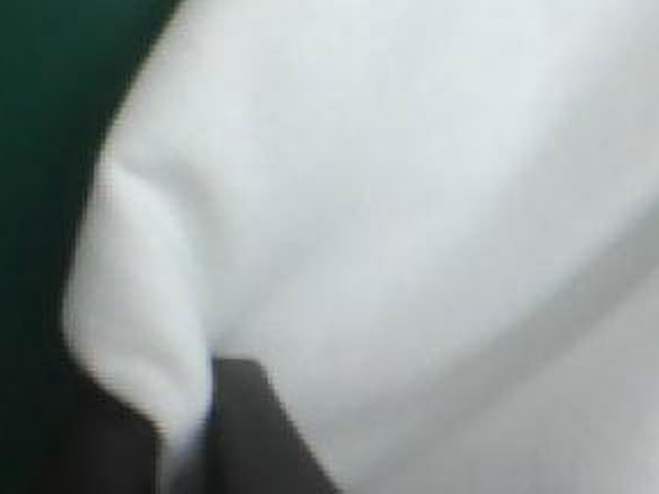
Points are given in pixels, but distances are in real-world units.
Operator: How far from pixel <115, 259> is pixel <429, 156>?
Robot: around 0.032 metres
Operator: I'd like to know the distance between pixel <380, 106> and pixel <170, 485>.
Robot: around 0.041 metres
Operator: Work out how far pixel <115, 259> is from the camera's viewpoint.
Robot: around 0.104 metres
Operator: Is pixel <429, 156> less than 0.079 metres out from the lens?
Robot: no
